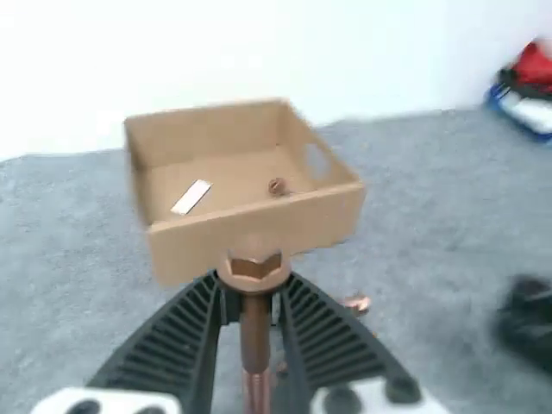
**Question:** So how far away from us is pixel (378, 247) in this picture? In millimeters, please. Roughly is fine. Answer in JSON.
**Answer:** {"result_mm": 382}

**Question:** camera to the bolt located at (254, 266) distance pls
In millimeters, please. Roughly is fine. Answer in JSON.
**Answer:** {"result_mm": 104}

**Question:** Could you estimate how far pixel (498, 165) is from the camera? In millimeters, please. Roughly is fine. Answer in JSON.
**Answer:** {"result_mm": 521}

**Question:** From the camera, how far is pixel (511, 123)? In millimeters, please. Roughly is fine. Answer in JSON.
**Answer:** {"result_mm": 626}

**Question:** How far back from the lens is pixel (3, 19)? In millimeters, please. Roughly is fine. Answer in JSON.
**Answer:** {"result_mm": 375}

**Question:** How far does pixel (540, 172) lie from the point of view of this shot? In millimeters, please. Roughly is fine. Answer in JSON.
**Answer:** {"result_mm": 513}

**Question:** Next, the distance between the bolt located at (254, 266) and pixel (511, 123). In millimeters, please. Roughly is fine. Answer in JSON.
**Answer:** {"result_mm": 666}

